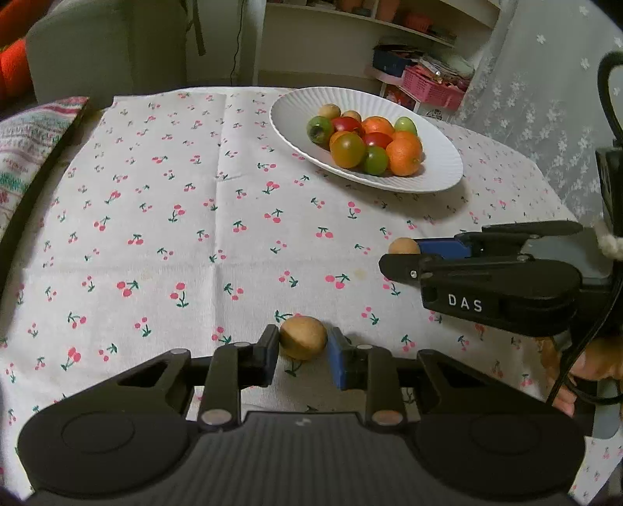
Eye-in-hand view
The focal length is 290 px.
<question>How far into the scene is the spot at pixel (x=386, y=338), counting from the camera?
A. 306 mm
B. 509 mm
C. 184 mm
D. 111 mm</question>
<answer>C</answer>
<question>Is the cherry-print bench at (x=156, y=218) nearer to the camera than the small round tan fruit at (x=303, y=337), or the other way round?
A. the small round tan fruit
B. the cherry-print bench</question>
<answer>A</answer>
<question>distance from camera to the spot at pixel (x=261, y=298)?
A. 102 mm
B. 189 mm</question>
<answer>B</answer>
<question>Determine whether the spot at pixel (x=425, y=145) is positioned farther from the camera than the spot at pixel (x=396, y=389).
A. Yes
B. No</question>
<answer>A</answer>
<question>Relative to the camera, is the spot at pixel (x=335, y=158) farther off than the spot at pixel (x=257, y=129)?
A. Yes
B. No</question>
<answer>B</answer>
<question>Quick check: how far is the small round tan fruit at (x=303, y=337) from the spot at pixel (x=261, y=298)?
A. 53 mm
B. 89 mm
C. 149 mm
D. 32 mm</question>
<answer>A</answer>
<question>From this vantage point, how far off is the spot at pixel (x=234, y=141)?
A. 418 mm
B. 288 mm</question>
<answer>B</answer>
